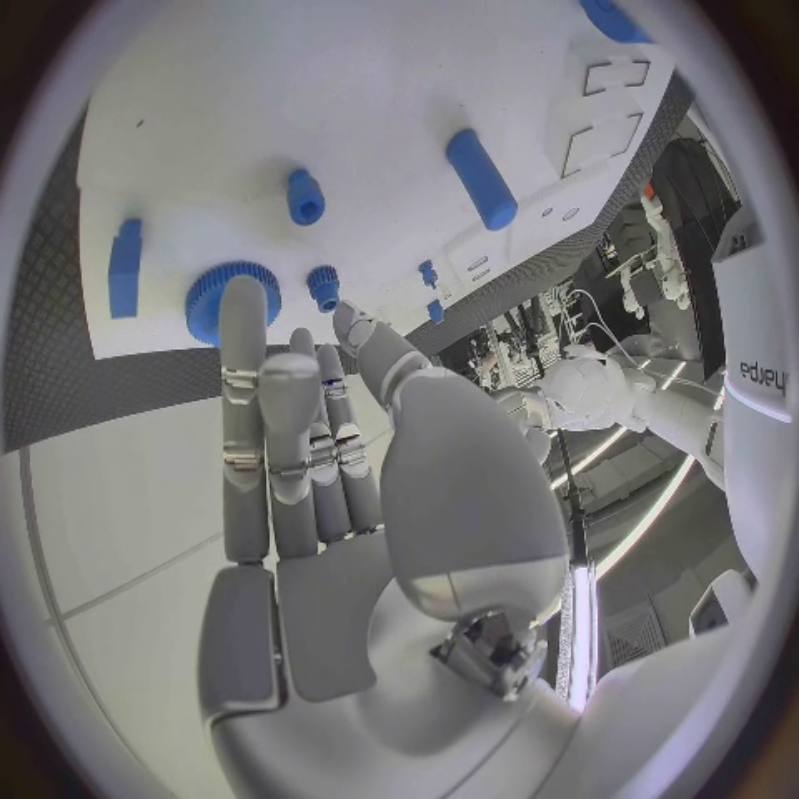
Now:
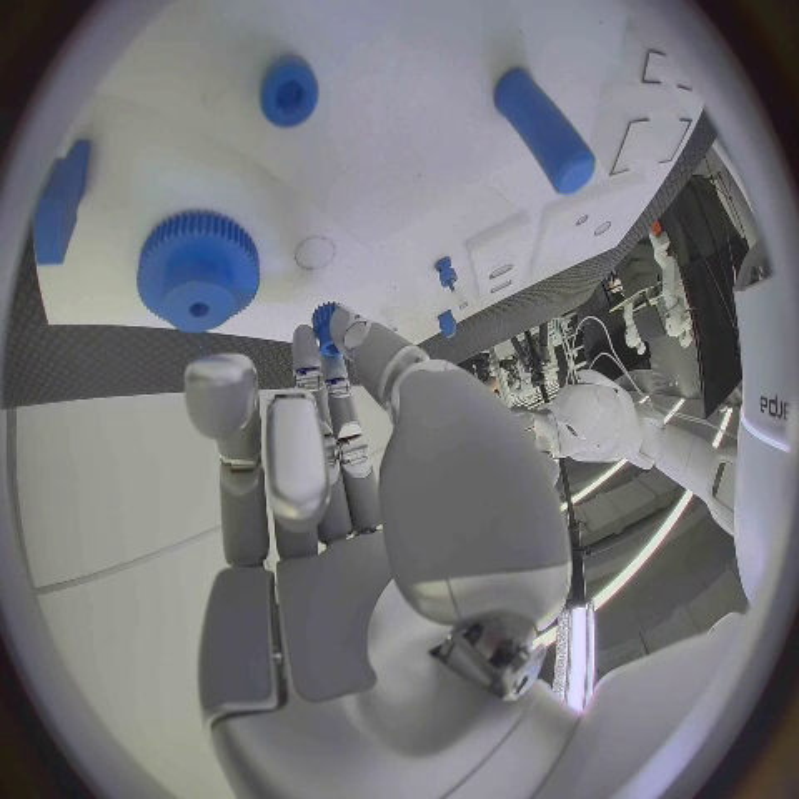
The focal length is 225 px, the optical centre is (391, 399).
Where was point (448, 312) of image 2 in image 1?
[436, 301]
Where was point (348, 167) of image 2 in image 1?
[344, 218]
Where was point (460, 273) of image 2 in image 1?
[440, 272]
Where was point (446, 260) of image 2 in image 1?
[428, 263]
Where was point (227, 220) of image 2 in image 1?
[256, 266]
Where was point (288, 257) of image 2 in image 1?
[301, 282]
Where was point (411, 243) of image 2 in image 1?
[397, 257]
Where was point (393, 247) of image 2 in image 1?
[382, 262]
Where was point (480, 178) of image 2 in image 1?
[446, 202]
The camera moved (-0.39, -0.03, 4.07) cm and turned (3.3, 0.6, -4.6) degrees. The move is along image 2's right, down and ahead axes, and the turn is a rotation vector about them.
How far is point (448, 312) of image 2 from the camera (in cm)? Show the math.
Same point in image 1: (436, 301)
Lens distortion: too large to triangulate
Estimated depth ≈ 26.5 cm
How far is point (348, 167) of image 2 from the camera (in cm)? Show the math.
Same point in image 1: (344, 218)
Lens distortion: too large to triangulate
Estimated depth ≈ 7.3 cm
